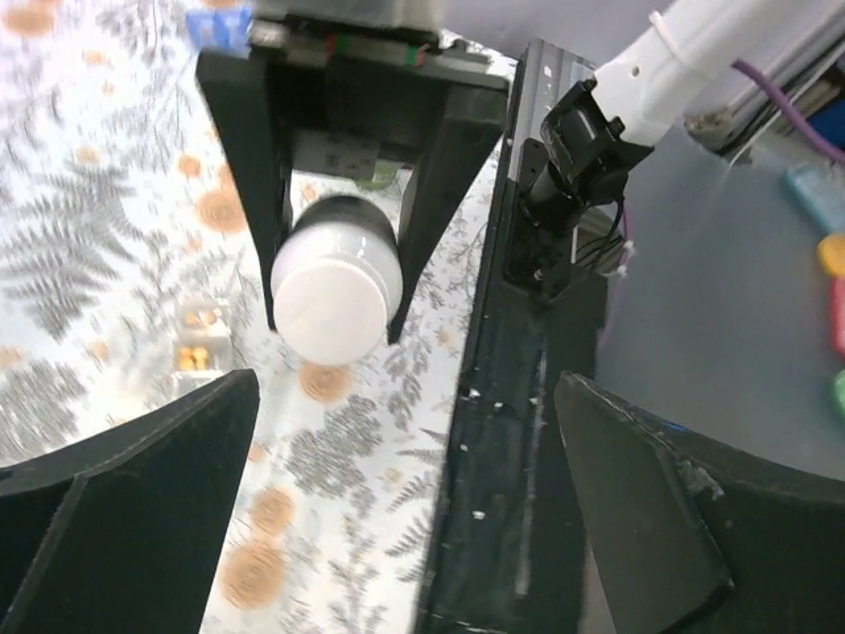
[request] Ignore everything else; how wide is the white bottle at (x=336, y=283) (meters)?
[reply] Probably around 0.049 m.
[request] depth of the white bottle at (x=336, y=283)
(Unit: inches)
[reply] It's about 6.7 in away.
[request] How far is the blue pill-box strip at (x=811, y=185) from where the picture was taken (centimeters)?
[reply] Its depth is about 71.7 cm.
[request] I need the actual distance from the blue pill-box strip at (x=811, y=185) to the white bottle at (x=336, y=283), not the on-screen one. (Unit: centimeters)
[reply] Around 81.9 cm.
